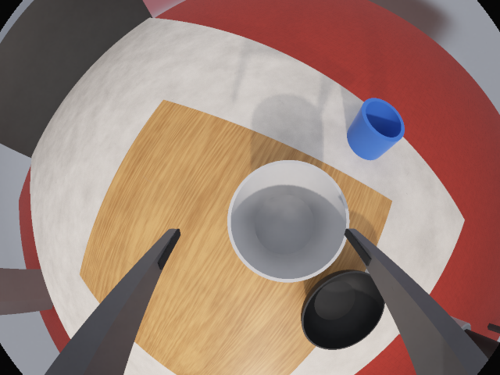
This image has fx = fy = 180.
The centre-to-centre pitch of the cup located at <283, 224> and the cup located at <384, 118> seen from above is 154 mm.
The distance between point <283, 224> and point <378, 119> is 180 mm.
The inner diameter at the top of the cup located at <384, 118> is 48 mm.
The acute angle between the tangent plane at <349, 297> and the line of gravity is 90°.
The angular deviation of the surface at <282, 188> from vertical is 8°.
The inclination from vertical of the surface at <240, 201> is 3°.
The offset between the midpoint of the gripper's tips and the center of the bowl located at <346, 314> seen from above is 111 mm.
